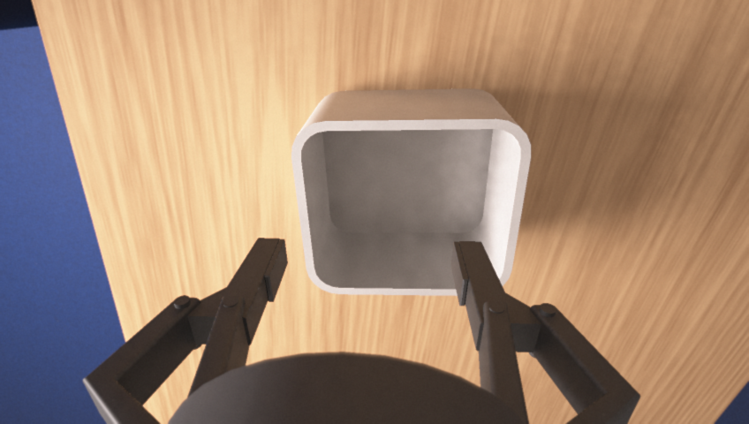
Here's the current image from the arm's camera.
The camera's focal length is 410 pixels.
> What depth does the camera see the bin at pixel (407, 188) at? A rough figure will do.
346 mm
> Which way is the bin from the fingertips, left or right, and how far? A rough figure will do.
right: 24 mm
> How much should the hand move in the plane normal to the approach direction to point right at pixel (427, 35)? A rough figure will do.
right: 34 mm, up: 60 mm
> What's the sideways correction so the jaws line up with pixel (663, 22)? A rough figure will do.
right: 194 mm
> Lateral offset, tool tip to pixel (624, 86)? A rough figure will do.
right: 181 mm
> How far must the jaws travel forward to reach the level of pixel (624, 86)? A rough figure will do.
180 mm
